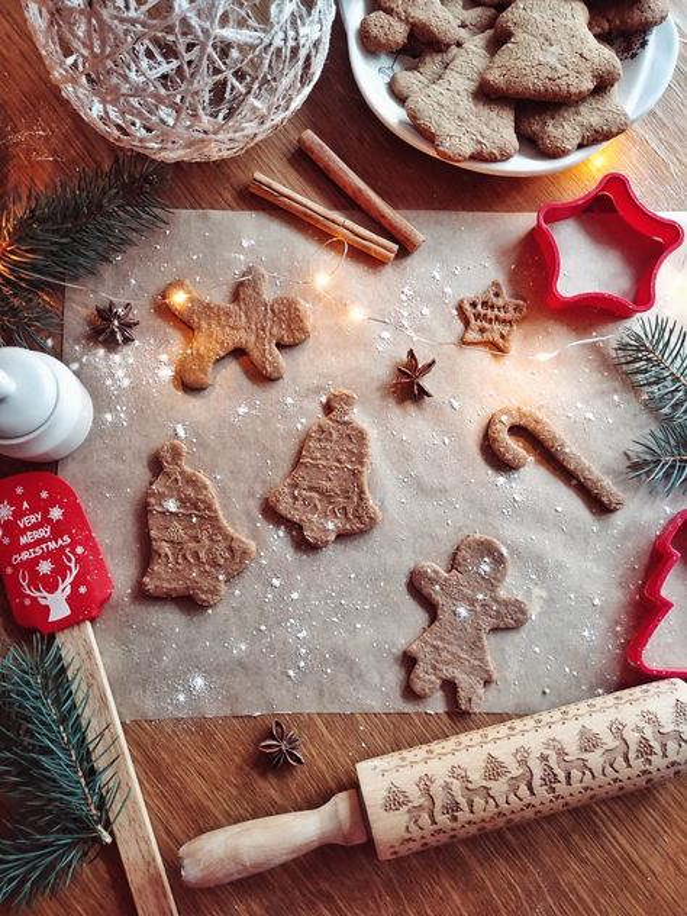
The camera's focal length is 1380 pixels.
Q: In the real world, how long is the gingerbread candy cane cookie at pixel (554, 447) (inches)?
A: 3.0 in
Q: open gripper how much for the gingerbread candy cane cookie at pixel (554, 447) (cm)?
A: 2.6 cm
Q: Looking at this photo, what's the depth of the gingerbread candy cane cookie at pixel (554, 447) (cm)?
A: 68.2 cm
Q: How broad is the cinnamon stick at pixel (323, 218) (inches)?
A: 0.4 in
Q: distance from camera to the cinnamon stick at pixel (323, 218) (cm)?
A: 69.0 cm
